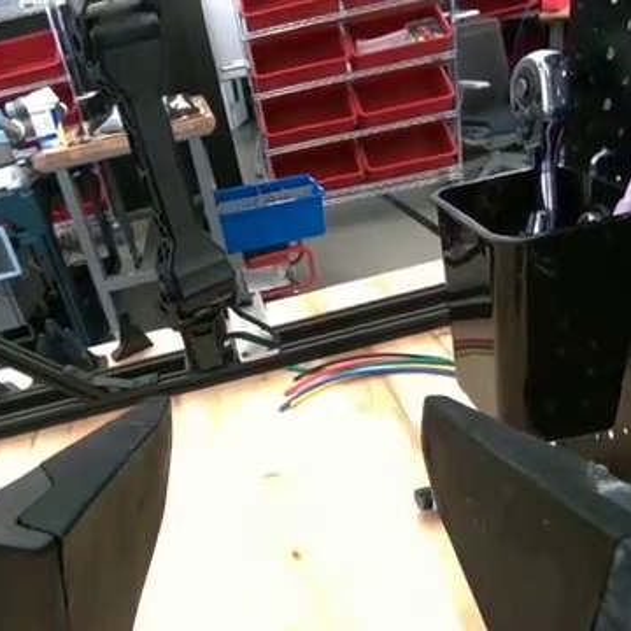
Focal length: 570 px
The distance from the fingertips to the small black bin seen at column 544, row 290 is 205mm.
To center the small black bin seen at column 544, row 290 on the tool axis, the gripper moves 130mm to the right and 24mm down.
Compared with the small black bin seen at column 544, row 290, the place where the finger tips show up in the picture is lower.
